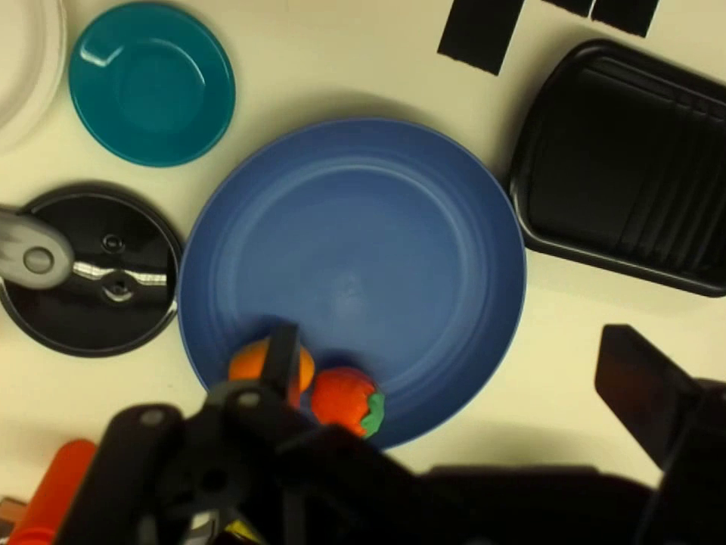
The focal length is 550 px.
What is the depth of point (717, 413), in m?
0.107
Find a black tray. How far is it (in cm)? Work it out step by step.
Pixel: (654, 166)
Edges: (624, 273), (689, 71)
Span in pixels = √((689 − 624)² + (273 − 71)²) = 212 px
Real span ≈ 15.6 cm
Depth = focal length × real span ÷ span in pixels = 550 × 15.6 ÷ 212 = 40.5 cm
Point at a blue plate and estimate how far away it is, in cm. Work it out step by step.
Pixel: (352, 250)
Edges: (197, 218), (517, 325)
Span in pixels = √((517 − 197)² + (325 − 218)²) = 337 px
Real span ≈ 24.9 cm
Depth = focal length × real span ÷ span in pixels = 550 × 24.9 ÷ 337 = 40.6 cm
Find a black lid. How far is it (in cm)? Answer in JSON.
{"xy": [87, 303], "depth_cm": 37.6}
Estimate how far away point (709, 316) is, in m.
0.508
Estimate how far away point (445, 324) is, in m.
0.444
